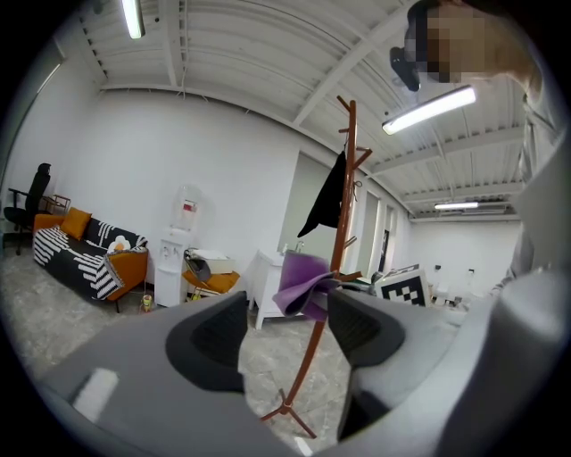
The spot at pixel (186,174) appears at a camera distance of 1.32 m.
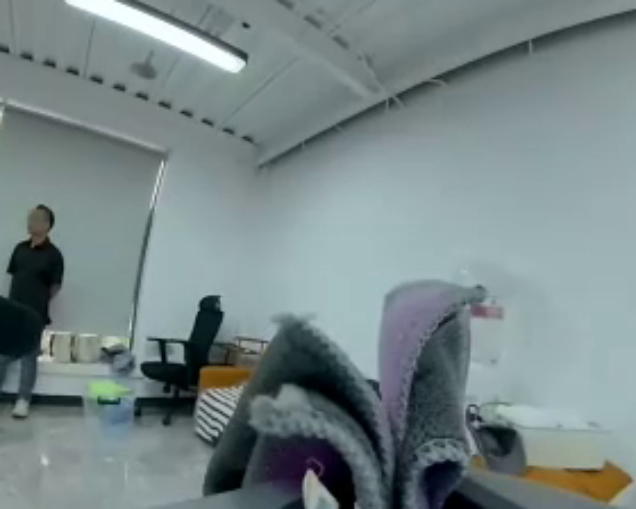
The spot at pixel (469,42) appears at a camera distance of 1.94 m.
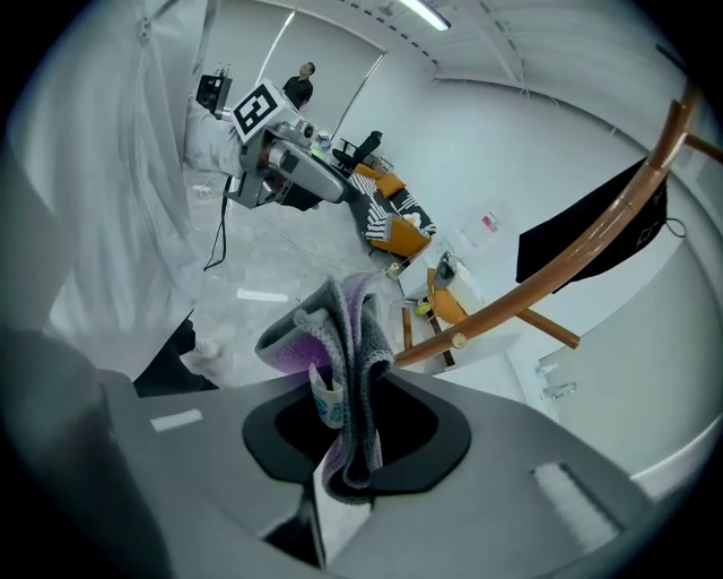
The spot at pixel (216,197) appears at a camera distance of 1.21 m.
